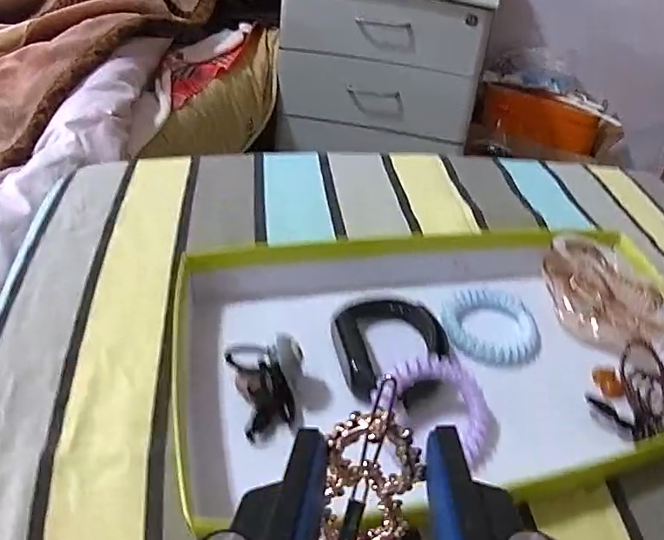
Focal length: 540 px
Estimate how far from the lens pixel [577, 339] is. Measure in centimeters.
29
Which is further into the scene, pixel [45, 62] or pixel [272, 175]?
pixel [45, 62]
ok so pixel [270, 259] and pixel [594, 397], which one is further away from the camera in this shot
pixel [270, 259]
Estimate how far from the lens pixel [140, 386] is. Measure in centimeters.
24
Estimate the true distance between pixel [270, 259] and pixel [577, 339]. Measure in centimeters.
18
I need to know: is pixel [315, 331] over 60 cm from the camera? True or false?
false
